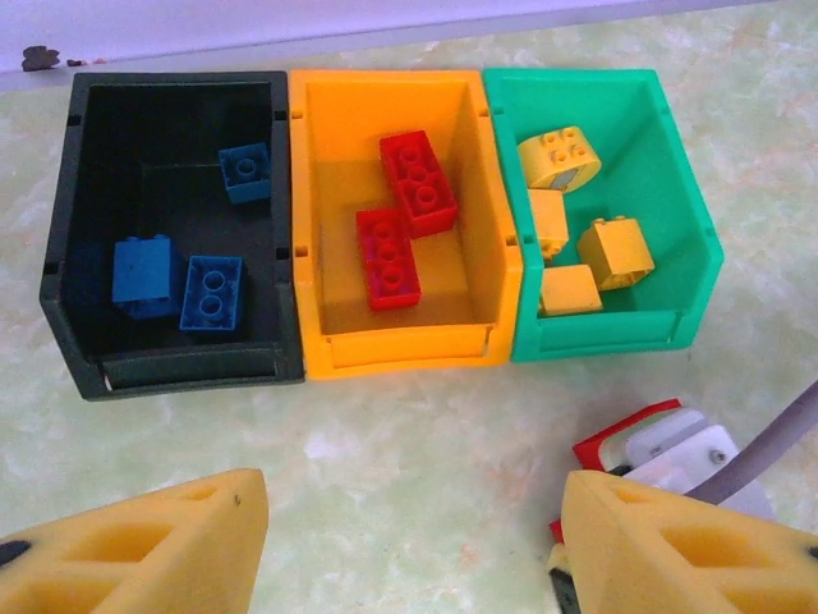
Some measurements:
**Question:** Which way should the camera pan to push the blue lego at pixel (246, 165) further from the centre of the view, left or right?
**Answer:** right

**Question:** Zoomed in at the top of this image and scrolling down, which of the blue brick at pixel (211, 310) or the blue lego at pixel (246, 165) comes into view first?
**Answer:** the blue lego

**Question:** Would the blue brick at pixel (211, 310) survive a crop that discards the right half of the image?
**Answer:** yes

